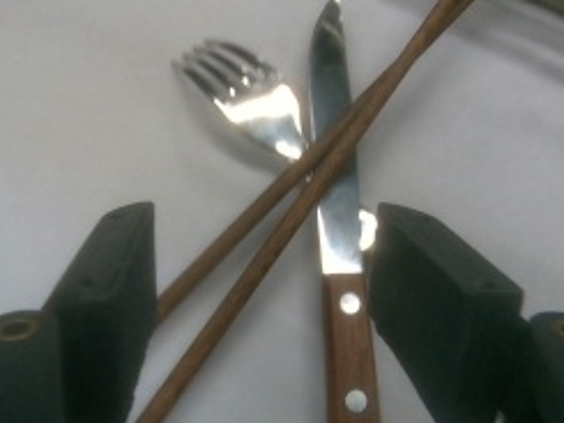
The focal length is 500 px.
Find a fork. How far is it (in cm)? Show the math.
Pixel: (247, 90)
Opposite edges: (227, 119), (277, 71)
Apparent size = √((277 - 227)² + (119 - 71)²) = 69 px
Physical size ≈ 2.5 cm
Depth = focal length × physical size / apparent size = 500 × 2.5 / 69 = 18.1 cm
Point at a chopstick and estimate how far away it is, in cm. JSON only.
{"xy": [328, 152], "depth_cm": 16.7}
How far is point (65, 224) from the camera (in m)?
0.177
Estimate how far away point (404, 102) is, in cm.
18.4
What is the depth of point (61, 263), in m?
0.172
